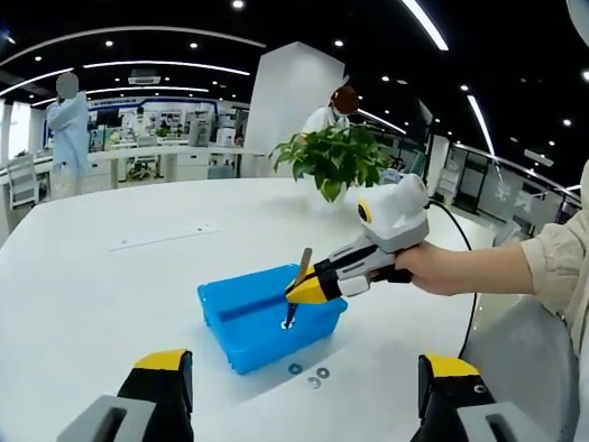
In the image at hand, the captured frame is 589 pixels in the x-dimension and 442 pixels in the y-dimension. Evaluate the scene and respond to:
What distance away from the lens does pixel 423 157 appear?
1864 millimetres

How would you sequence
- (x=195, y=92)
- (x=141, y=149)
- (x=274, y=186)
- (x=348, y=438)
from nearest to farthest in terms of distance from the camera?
(x=348, y=438), (x=274, y=186), (x=141, y=149), (x=195, y=92)

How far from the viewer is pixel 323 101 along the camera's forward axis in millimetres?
2889

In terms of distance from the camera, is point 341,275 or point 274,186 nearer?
point 341,275

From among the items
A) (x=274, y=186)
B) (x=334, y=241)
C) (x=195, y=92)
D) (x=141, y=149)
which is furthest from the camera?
(x=195, y=92)

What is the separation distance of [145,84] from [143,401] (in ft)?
19.863

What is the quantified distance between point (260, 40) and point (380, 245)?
154.42 inches

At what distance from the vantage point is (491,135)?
10.972ft

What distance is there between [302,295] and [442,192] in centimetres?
574.2

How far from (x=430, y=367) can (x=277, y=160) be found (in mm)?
762

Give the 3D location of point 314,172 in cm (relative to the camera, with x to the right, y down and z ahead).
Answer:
(6.5, -15.9, 75.6)

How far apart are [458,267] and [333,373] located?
0.192 m

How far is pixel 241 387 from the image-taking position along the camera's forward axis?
0.206 metres

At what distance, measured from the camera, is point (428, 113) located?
172.5cm

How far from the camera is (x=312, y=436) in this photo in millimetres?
158

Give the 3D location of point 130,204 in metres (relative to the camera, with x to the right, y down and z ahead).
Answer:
(-0.555, -0.066, 0.660)

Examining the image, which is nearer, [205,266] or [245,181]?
[205,266]

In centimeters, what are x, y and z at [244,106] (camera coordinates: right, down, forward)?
(-128.4, -288.9, 533.7)

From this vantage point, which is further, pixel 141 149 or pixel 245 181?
pixel 141 149

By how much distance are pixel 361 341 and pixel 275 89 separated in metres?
3.155

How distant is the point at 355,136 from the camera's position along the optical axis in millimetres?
751

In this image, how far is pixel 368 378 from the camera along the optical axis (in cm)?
23.4

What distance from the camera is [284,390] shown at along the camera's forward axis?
0.691ft
